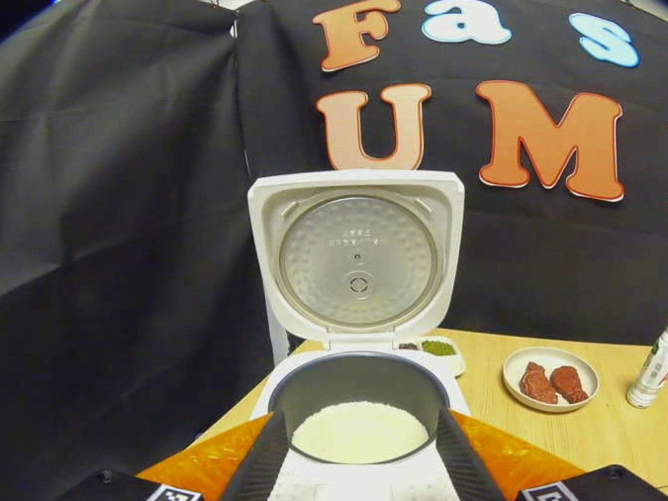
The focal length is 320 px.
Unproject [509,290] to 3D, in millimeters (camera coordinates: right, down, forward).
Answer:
(438, 104, 701)

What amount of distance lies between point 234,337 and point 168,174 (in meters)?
0.647

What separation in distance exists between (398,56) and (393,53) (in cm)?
2.1

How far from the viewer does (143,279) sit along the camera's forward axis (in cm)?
70.6

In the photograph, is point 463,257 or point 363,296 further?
point 463,257

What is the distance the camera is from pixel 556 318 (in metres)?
0.638

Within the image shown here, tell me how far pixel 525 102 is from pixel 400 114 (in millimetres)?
325

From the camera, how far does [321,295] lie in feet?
1.356

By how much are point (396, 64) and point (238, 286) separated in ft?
3.035

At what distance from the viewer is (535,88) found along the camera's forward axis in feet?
1.803

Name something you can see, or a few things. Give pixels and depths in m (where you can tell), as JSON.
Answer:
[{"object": "rice cooker", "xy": [357, 424], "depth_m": 0.391}, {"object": "bottle", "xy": [654, 366]}]

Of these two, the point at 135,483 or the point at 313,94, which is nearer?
the point at 135,483

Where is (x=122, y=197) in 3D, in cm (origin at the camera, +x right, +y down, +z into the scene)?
(-51.1, -16.3, 63.6)

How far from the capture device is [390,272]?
14.98 inches

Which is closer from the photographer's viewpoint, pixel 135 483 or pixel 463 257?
pixel 135 483

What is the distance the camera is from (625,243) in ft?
1.671

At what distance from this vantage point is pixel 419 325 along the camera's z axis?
394 mm

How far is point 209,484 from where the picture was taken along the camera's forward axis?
0.069 m
